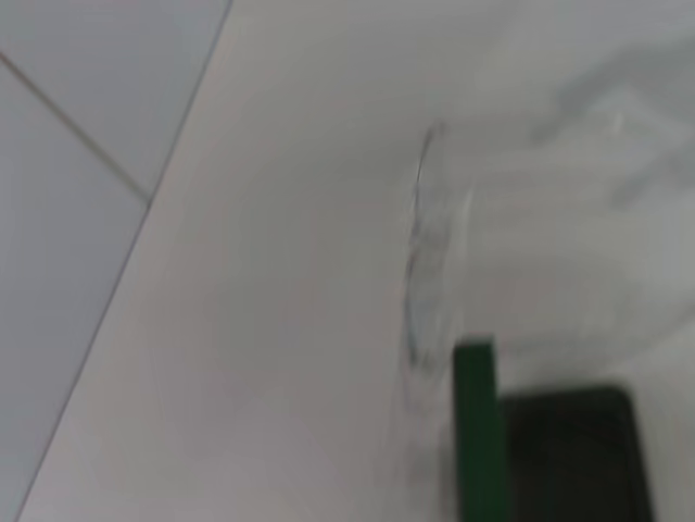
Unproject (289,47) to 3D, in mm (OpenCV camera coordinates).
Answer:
(-44, -186, 569)

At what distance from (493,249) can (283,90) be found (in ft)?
0.81

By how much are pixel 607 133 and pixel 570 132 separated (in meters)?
0.02

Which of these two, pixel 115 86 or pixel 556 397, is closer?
pixel 556 397

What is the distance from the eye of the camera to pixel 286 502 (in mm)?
350

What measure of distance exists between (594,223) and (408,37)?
229mm

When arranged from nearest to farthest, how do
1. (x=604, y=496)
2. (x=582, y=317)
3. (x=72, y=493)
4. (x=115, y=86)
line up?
(x=604, y=496) < (x=582, y=317) < (x=72, y=493) < (x=115, y=86)

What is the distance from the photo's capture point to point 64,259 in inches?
17.42

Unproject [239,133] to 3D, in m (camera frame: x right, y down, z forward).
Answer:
(-0.081, -0.106, 0.535)

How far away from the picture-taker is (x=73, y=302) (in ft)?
1.48

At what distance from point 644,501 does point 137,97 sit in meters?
0.42

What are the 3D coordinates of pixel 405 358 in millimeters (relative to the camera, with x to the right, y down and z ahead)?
(36, 52, 367)

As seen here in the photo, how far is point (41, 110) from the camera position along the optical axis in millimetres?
425

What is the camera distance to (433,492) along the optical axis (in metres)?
0.32

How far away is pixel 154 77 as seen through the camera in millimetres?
521

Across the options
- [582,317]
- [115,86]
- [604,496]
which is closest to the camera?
[604,496]

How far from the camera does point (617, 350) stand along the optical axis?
0.32 meters

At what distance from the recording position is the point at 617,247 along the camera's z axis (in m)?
0.35

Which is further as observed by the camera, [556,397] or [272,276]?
[272,276]

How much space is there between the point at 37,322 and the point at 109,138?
140 millimetres

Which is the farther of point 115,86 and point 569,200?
point 115,86

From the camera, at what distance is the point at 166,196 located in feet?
1.73

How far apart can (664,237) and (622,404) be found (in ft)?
0.31
